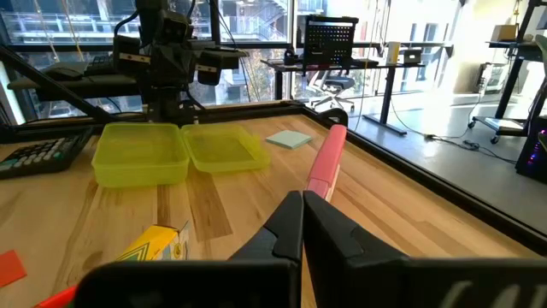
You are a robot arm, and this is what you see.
Operator: how should u move the fingers to reach the yellow-green crayon box seen at (160, 244) (side, height, depth)
Give it in centimeters. Return JSON. Positive means right and up and forward.
Robot: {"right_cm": -10.6, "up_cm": -8.9, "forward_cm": 8.7}
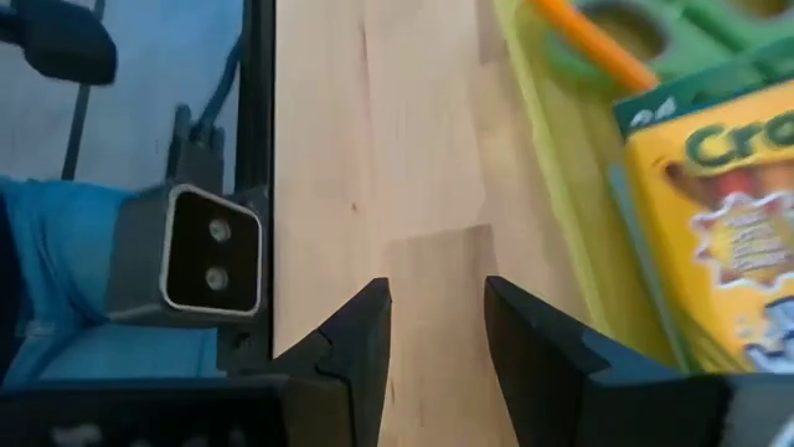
Operator: how should u move the fingers to reach the green-handled scissors seen at (699, 31) (side, height, depth)
Give it in centimeters. Return JSON. Use signs: + is right and up and forward.
Robot: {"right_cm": 9.2, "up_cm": 7.0, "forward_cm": 5.9}
